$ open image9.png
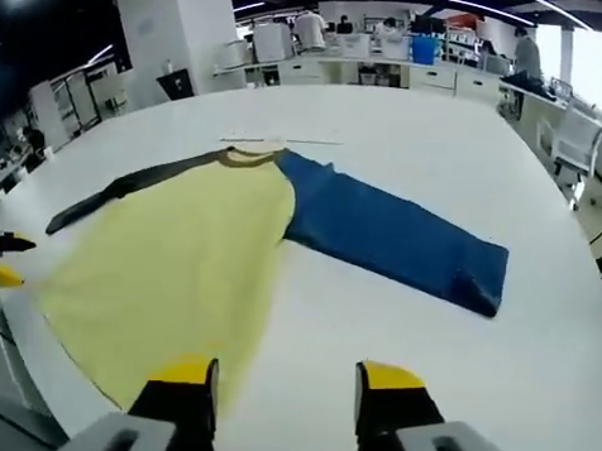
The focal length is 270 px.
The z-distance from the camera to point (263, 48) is 209.6 cm.
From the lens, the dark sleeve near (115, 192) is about 43.4 cm away.
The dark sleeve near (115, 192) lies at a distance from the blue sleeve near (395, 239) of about 50.1 cm.
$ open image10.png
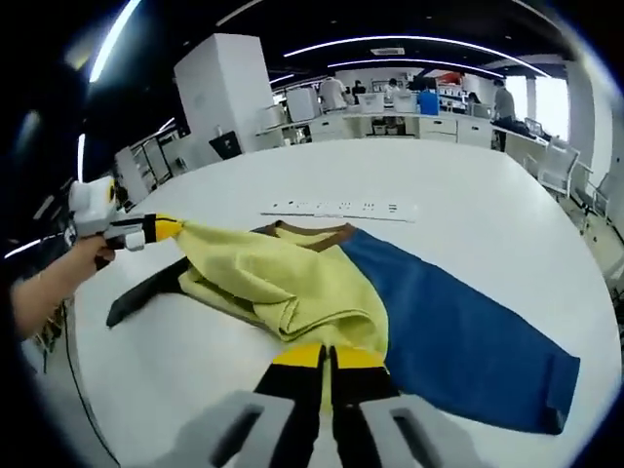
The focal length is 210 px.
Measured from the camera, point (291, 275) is 20.6 cm away.
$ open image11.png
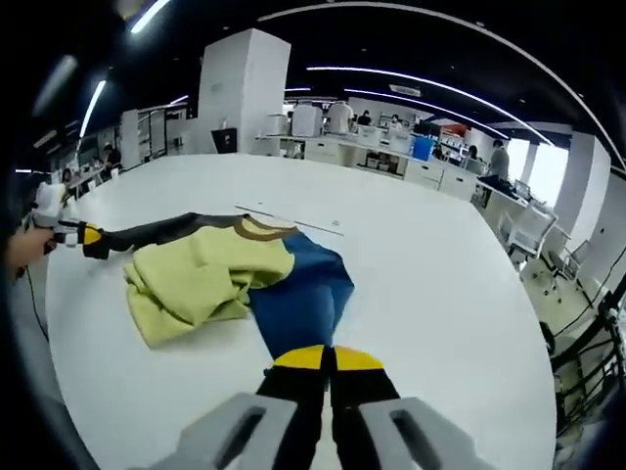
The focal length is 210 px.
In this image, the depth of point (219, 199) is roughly 51.1 cm.
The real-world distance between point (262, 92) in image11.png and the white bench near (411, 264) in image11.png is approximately 317.6 cm.
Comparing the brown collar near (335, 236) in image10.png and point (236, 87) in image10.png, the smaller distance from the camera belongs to the brown collar near (335, 236) in image10.png.
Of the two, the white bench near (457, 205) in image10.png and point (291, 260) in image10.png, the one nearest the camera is point (291, 260) in image10.png.
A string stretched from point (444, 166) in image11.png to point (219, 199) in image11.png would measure 230.4 cm.
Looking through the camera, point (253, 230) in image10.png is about 35.5 cm away.
